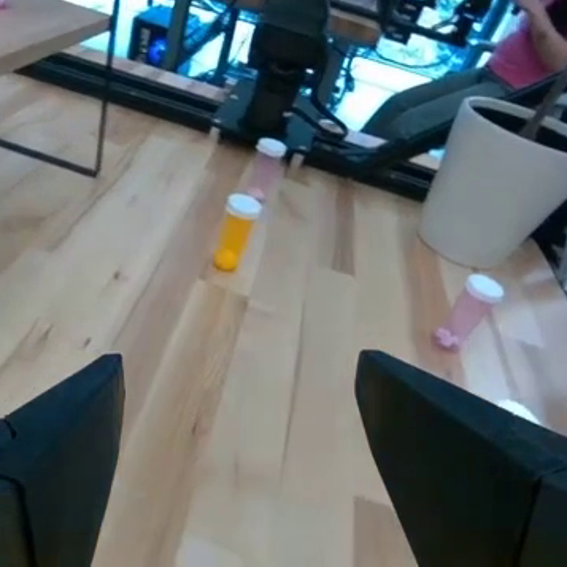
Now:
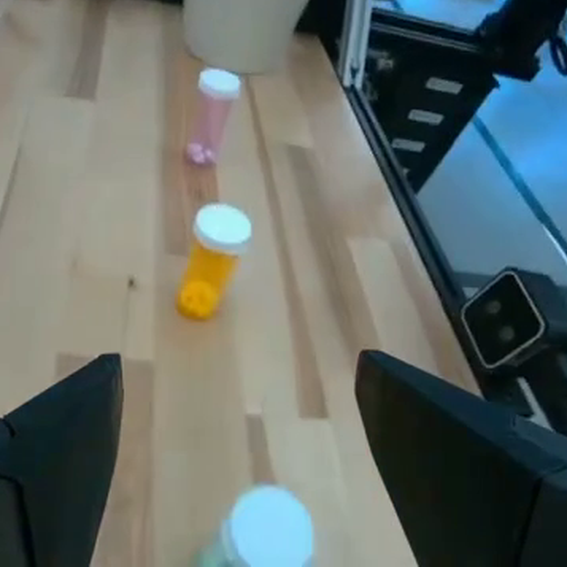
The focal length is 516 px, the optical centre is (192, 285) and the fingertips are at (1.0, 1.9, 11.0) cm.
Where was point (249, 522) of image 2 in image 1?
out of view
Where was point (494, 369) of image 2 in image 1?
out of view
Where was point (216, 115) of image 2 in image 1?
[475, 312]
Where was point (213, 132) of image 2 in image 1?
[458, 322]
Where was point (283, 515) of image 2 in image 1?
out of view
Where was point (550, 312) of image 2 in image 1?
out of view
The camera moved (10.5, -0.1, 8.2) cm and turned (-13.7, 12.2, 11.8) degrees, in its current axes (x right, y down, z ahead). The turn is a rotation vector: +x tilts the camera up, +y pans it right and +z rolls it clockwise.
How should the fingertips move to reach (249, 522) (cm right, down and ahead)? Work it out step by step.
Same point in image 1: out of view, so can't triangulate
Estimated depth ≈ 15.3 cm
Right of the camera = (x - centre x) * depth / focal length = (249 - 192) * 15.3 / 516 = 1.7 cm
Down from the camera = (y - centre y) * depth / focal length = (522 - 285) * 15.3 / 516 = 7.0 cm
Offset = (right, down, depth) - fingertips = (1.7, 7.0, 15.3) - (1.0, 1.9, 11.0) = (0.7, 5.1, 4.3) cm
Between the fingers? no
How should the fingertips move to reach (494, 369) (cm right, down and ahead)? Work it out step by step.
Same point in image 1: out of view, so can't triangulate
Estimated depth ≈ 28.1 cm
Right of the camera ≈ 16.6 cm
Down from the camera ≈ 4.6 cm
Offset = (right, down, depth) - fingertips = (16.6, 4.6, 28.1) - (1.0, 1.9, 11.0) = (15.6, 2.7, 17.1) cm
Between the fingers? no
